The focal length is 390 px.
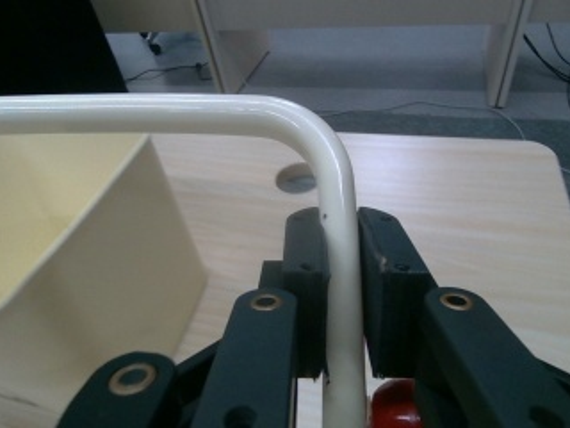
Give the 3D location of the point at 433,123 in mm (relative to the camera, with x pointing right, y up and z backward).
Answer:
(586, 354, -1496)

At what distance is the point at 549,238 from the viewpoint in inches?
12.01

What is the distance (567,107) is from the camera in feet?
4.717

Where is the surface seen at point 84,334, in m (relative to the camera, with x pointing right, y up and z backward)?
(-0.104, -0.062, -0.204)

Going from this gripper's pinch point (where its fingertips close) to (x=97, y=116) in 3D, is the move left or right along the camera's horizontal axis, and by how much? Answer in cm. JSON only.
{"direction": "left", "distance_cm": 7.4}

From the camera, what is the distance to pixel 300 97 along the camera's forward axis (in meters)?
1.783

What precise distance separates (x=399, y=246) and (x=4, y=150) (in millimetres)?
321

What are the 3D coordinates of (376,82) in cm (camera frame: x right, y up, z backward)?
(42.7, 60.8, -177.8)

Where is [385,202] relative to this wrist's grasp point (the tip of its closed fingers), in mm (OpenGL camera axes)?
(82, 18, -251)

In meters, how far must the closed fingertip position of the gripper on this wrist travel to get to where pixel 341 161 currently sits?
0.022

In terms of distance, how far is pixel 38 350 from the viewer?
18.4 cm

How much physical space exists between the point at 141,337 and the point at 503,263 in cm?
27.0

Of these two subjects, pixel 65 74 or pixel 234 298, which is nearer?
pixel 234 298

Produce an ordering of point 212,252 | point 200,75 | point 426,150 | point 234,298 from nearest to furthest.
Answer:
point 234,298 → point 212,252 → point 426,150 → point 200,75

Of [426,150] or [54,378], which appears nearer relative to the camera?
[54,378]

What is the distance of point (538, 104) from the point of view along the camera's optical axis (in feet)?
4.870

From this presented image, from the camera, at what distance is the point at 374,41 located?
6.851 feet

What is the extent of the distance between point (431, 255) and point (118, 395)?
0.297 metres

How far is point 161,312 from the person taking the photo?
0.267m

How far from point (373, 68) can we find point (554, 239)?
5.758 ft

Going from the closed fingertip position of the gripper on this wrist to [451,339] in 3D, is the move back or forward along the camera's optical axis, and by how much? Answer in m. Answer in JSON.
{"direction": "back", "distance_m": 0.053}

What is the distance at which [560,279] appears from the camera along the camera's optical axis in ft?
0.913

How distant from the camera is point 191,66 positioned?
2.181 metres

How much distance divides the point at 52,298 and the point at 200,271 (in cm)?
14.0

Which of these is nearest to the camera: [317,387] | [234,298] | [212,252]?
[317,387]

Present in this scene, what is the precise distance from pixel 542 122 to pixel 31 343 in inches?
66.41
